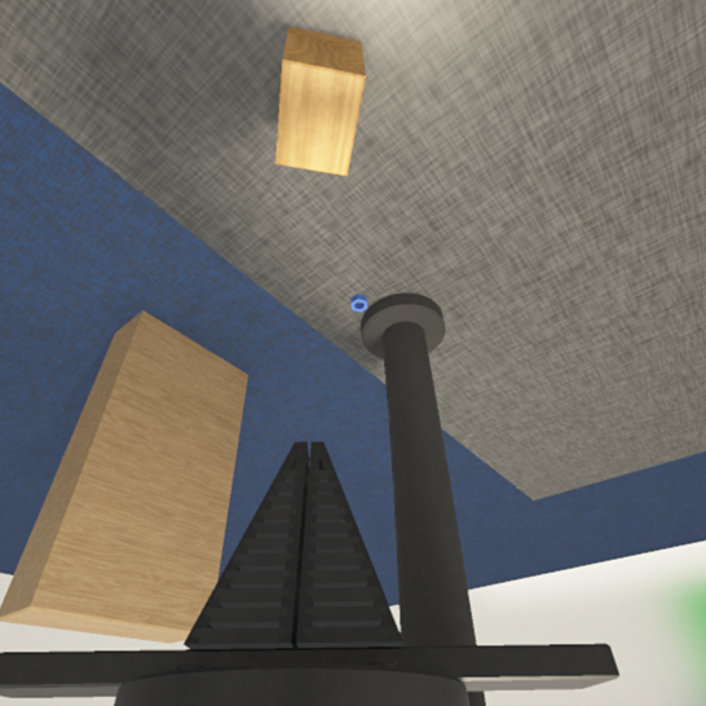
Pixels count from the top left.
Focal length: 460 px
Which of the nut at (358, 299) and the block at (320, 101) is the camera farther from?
nut
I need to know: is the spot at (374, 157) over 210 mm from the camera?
Yep
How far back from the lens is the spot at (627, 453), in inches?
29.6
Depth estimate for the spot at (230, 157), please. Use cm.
35.7
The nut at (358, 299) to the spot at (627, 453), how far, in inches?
22.6
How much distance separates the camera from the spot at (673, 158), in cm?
36.9
